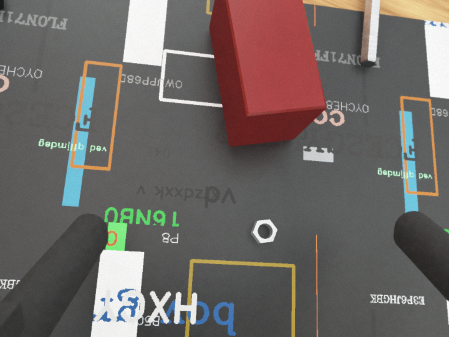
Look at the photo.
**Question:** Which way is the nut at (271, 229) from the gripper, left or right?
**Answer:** right

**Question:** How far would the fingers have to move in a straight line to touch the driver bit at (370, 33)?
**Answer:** approx. 5.1 in

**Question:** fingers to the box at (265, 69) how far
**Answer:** approx. 2.4 in

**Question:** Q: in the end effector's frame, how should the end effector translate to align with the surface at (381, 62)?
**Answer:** right: 2.9 in and up: 2.2 in

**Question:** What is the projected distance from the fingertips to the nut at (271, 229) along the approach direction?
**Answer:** approx. 1.3 in

